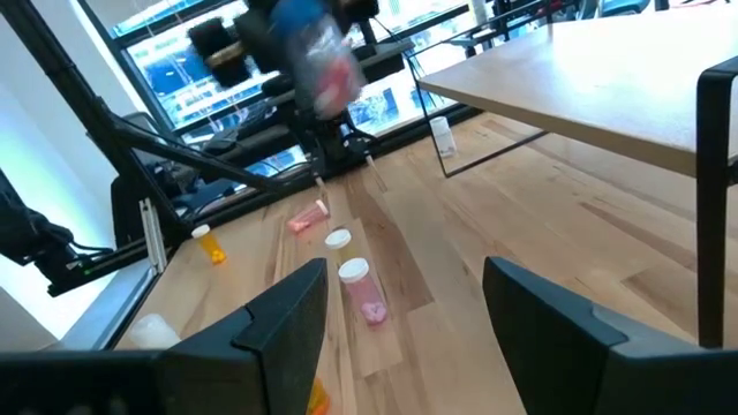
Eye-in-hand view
1. Is the separation between the white cap at (354, 270) and the tool tip below 44 cm? (Y/N)
Y
